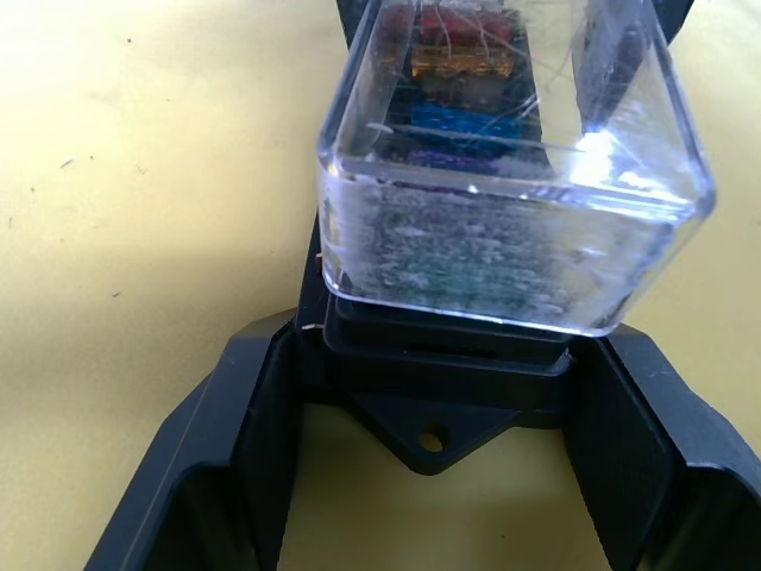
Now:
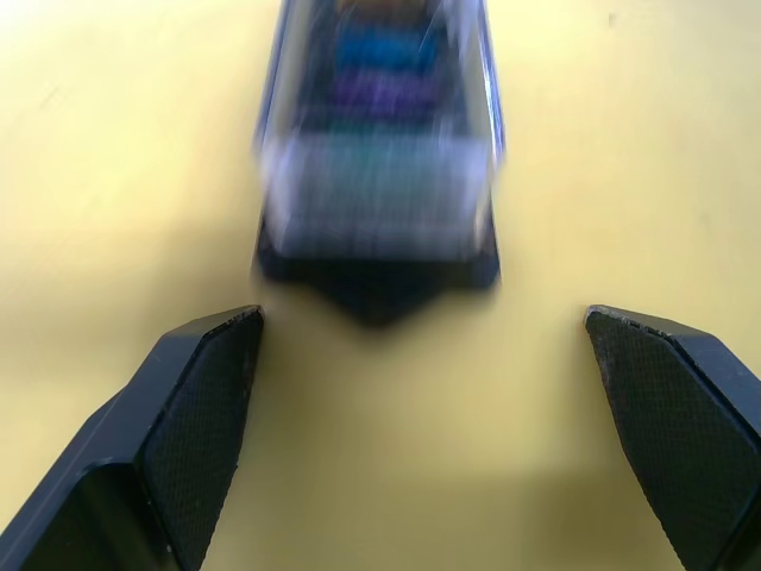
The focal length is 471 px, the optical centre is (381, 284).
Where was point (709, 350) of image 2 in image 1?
on the gripper
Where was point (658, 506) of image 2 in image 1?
on the gripper
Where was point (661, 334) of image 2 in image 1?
on the gripper
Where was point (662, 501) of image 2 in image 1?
on the gripper
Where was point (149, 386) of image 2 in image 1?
on the gripper
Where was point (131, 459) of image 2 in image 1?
on the gripper
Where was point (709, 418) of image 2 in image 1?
on the gripper
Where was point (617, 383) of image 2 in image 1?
on the gripper
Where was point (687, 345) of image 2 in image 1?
on the gripper
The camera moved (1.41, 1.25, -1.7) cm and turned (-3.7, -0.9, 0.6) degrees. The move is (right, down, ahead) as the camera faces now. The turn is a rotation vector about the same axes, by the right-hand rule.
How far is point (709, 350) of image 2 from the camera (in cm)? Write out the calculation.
Same point in image 1: it moves with the camera, so can't triangulate
Depth by eye: about 7.0 cm
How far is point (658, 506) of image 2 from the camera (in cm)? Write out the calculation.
Same point in image 1: it moves with the camera, so can't triangulate
Depth by eye: about 7.5 cm
